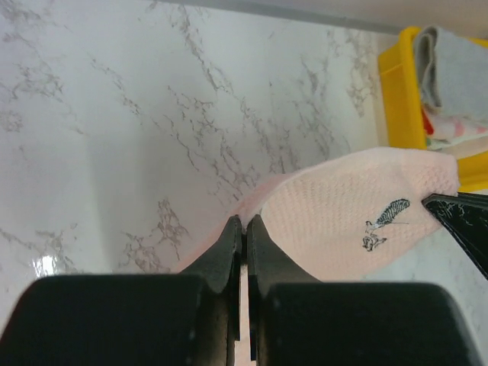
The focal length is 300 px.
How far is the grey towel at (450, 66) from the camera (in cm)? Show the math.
True size ≈ 12.0 cm
Endpoints: (450, 32), (450, 116)
Size in the image = 116 - 32 = 84 px
Distance = focal length · true size / size in the image = 300 · 12.0 / 84 = 42.9 cm
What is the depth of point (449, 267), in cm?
51.3
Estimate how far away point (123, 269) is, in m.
0.30
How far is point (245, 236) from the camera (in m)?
0.12
